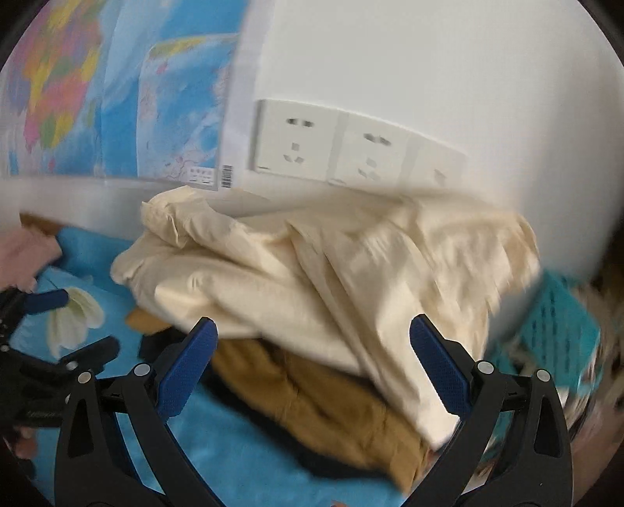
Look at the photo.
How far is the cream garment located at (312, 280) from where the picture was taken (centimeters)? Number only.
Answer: 20
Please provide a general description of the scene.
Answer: A pile of crumpled fabric rests on a blue surface against a white wall, with cream cloth lying over brown and black material. Wall sockets and part of a colourful map are visible behind the pile, and a teal basket stands to the right. Black gripper fingers with blue pads extend into the foreground.
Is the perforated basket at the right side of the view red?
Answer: No, the perforated basket at the right is teal.
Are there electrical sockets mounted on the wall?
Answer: Yes, there are.
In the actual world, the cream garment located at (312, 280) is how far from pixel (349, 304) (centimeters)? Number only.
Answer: 4
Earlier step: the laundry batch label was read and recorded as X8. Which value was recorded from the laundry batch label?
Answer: The value recorded from the laundry batch label was X8.
